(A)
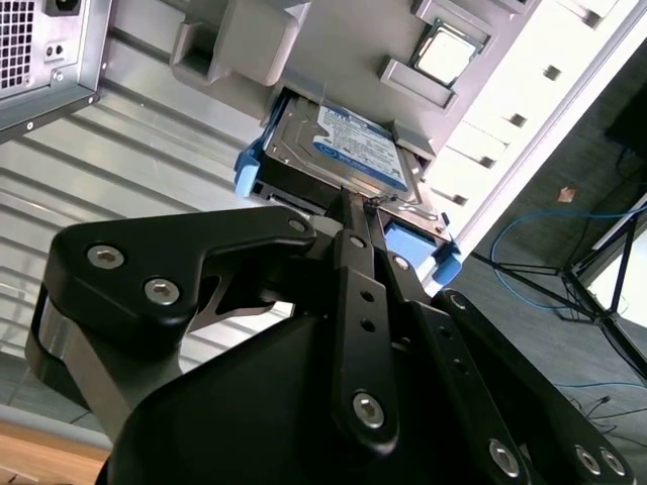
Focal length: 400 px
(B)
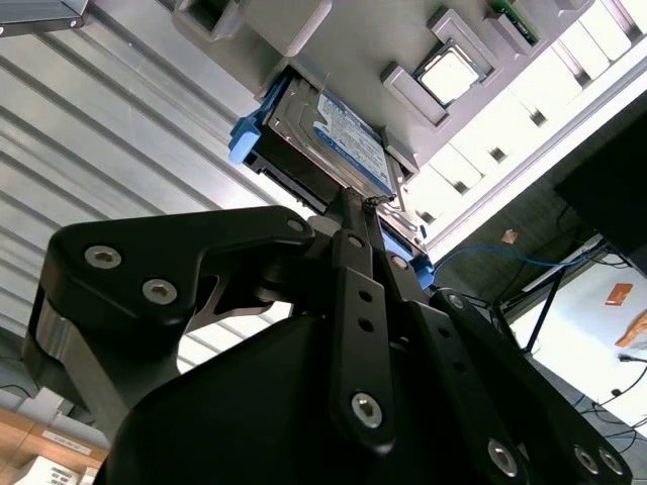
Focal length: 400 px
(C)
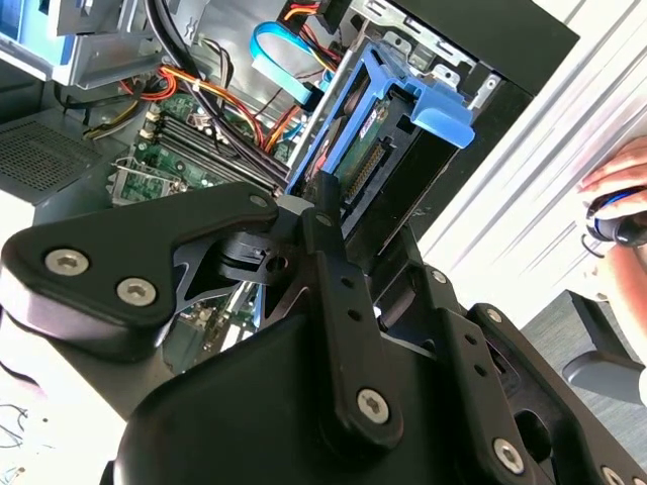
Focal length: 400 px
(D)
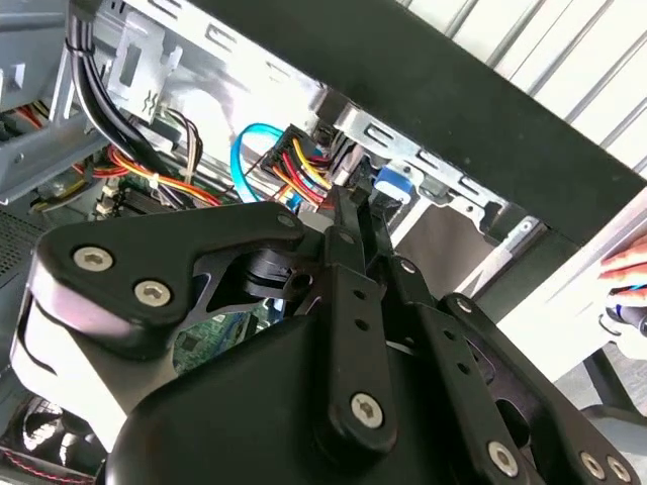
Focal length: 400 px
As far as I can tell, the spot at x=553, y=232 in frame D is 17.2 centimetres from the camera.
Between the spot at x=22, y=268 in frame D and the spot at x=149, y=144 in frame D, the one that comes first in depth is the spot at x=149, y=144 in frame D.
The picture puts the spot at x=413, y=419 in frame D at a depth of 7.4 centimetres.
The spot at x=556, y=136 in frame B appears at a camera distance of 32.3 centimetres.
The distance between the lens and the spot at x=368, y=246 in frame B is 12.2 centimetres.
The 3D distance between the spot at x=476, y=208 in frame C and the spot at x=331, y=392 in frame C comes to 42.4 centimetres.
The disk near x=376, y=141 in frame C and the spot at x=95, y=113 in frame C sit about 39.2 centimetres from each other.
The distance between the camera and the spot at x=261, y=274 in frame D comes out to 11.1 centimetres.
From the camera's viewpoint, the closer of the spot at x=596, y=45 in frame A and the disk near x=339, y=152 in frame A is the disk near x=339, y=152 in frame A.
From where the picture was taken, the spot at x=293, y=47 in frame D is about 14.2 centimetres away.
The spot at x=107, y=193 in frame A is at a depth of 36.4 centimetres.
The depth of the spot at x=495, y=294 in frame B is 143.1 centimetres.
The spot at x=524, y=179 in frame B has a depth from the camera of 34.1 centimetres.
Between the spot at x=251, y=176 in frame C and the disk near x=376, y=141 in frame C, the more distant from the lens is the spot at x=251, y=176 in frame C.
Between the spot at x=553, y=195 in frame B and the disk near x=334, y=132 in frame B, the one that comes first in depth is the disk near x=334, y=132 in frame B.
